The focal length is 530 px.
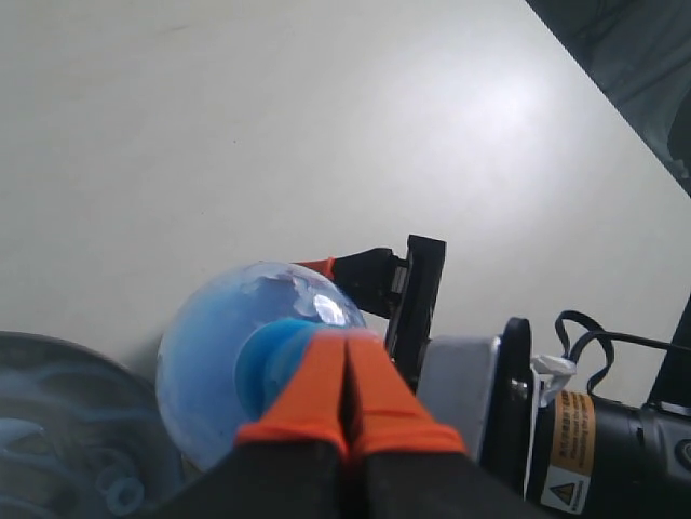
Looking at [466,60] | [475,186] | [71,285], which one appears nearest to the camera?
[71,285]

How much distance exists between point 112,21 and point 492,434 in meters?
0.377

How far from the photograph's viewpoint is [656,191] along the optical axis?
0.631 metres

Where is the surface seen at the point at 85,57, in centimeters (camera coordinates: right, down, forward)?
(-18.1, -12.4, 37.8)

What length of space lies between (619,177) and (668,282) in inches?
4.97

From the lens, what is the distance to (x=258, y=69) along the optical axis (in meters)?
0.438

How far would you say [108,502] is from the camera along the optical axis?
0.298 m

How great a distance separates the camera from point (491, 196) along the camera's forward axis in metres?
0.510

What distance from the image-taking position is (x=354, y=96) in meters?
0.474

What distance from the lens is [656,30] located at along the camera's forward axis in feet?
4.220

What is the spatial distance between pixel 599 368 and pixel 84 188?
1.518 ft

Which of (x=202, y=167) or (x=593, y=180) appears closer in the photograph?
(x=202, y=167)

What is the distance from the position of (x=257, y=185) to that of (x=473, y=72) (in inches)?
11.09

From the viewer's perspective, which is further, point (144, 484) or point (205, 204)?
point (205, 204)

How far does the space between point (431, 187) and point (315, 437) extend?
0.418 m

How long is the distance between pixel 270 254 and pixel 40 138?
16.7cm

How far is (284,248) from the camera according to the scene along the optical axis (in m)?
0.397

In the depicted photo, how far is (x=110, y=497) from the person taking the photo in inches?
11.78

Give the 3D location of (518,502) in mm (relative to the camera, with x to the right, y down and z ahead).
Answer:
(21, 32, 64)

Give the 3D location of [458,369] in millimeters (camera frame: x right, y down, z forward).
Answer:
(46, 54, 216)

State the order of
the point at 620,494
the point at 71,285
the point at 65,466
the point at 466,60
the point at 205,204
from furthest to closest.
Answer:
the point at 466,60, the point at 205,204, the point at 71,285, the point at 65,466, the point at 620,494

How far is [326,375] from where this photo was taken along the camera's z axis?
0.316 feet

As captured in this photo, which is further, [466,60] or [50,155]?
[466,60]
